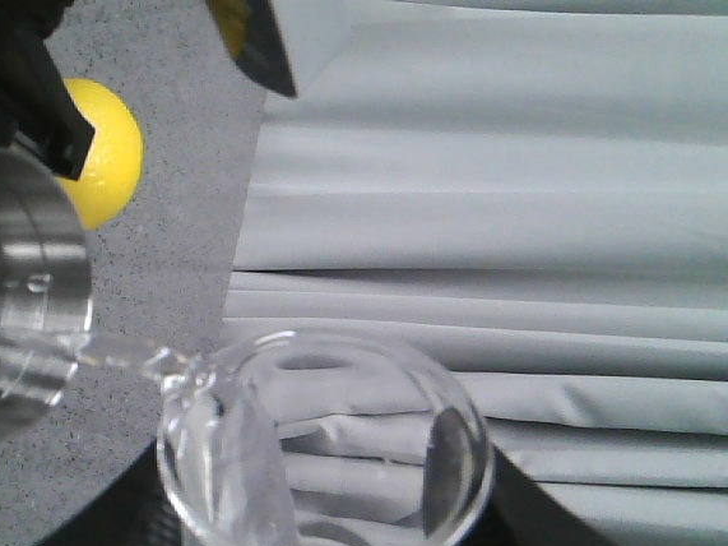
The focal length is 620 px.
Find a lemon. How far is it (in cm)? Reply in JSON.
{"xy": [103, 190], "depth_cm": 28.9}
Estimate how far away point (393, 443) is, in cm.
11.3
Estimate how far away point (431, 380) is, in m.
0.107
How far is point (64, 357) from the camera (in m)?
0.111
